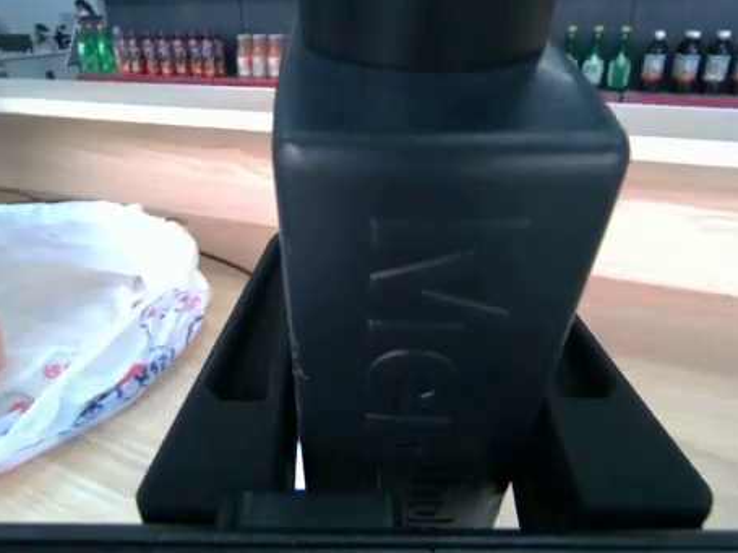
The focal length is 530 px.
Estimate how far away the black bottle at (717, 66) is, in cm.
155.7
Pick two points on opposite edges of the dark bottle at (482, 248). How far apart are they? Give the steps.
Real size: about 3.4 cm
Edges: (283, 248), (597, 248)
Size in pixels = 597 - 283 = 314 px
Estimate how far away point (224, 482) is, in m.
0.07
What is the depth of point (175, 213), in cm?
77.7
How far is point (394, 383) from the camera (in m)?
0.07
